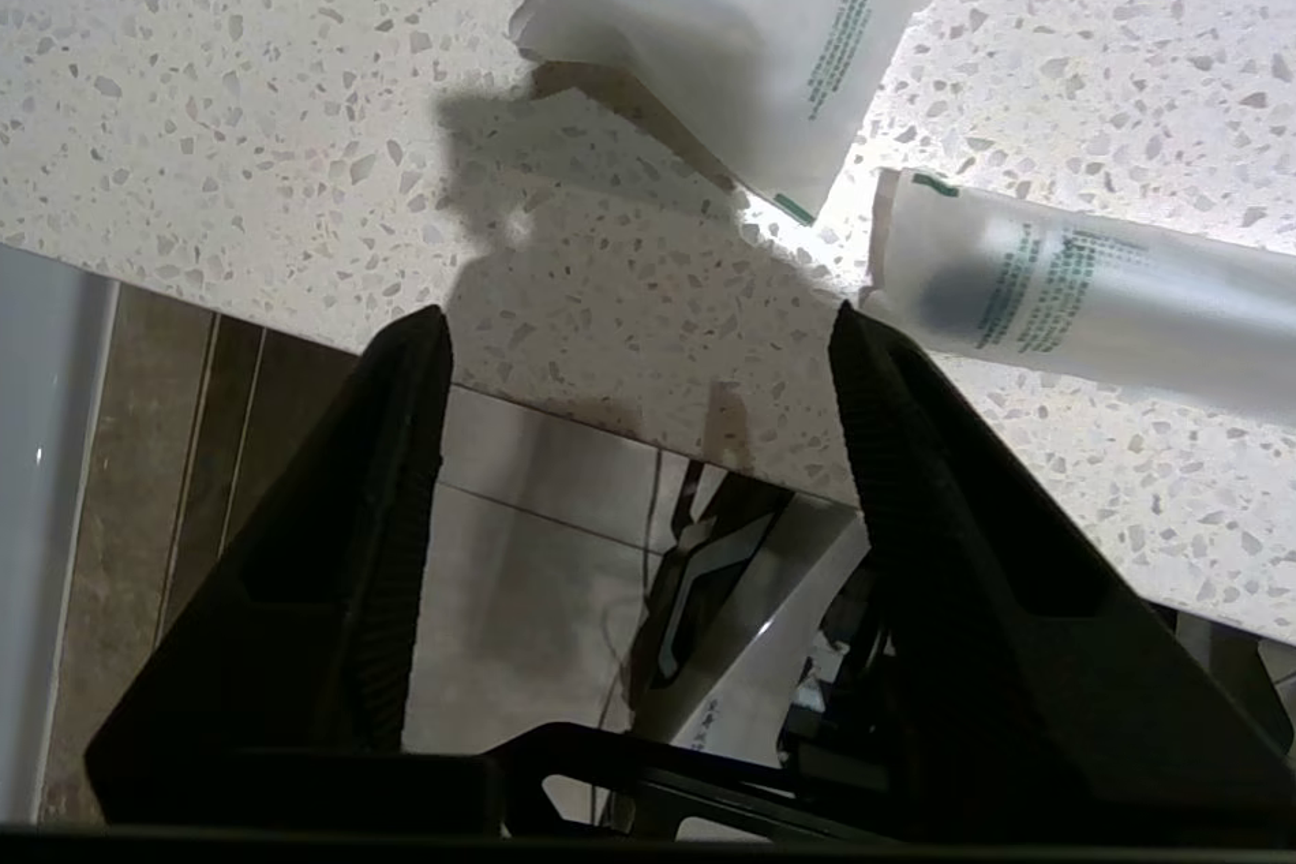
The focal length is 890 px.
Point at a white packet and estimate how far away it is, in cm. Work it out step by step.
Location: (1295, 340)
Endpoints: (1146, 386), (1179, 234)
Size in the image = √((1179 − 1146)² + (386 − 234)²) = 156 px
Real size ≈ 3.2 cm
Distance from the camera = focal length × real size ÷ size in the image = 890 × 3.2 ÷ 156 = 18.3 cm
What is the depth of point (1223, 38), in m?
0.177
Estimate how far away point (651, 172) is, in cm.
19.9
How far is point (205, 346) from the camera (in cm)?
51.2
